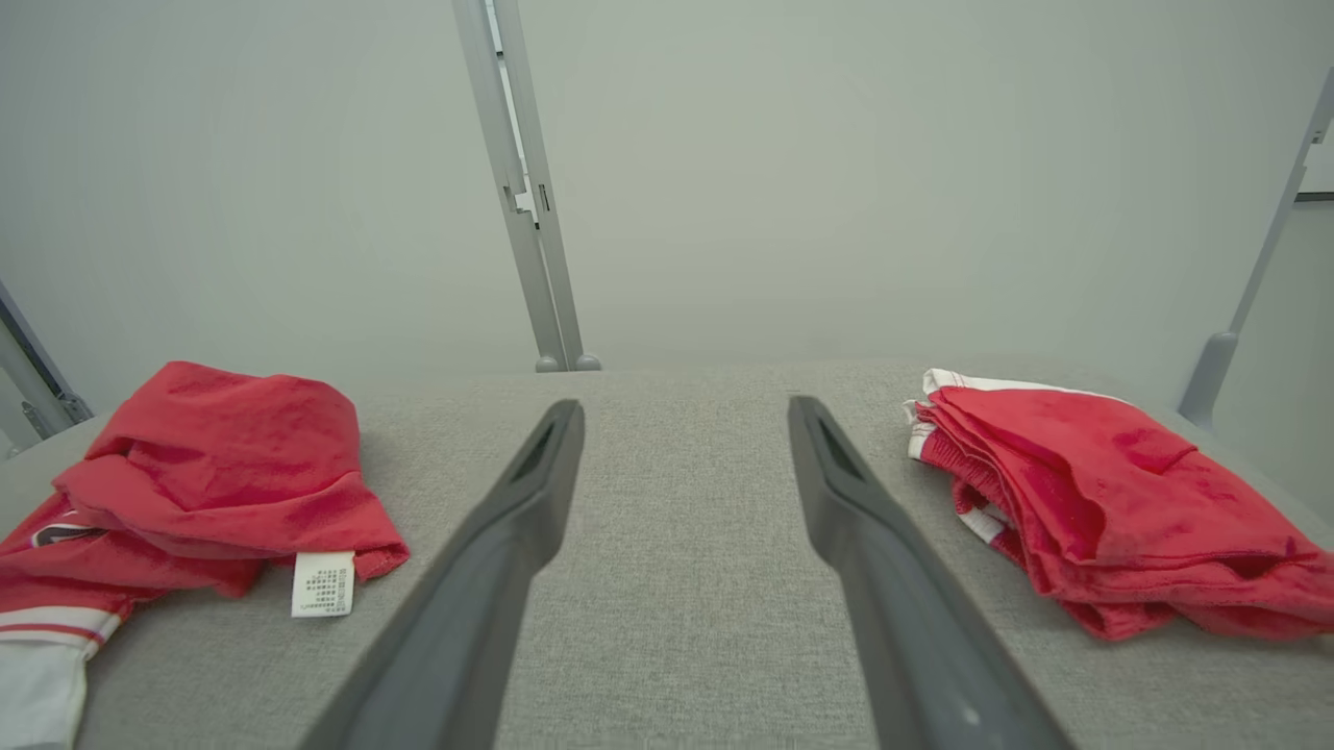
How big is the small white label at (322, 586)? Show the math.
Physical span ≈ 3.0 cm
Edge pixels: (321, 553), (323, 616)
Apparent span = √((323 - 321)² + (616 - 553)²) = 63 px
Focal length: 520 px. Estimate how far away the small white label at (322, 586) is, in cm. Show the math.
Depth = focal length × physical span / apparent span = 520 × 3.0 / 63 = 24.8 cm
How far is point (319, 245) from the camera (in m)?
0.778
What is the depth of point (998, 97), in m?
0.602
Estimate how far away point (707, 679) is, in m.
0.215
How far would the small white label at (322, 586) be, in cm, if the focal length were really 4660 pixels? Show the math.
Depth = focal length × physical span / apparent span = 4660 × 3.0 / 63 = 221.9 cm
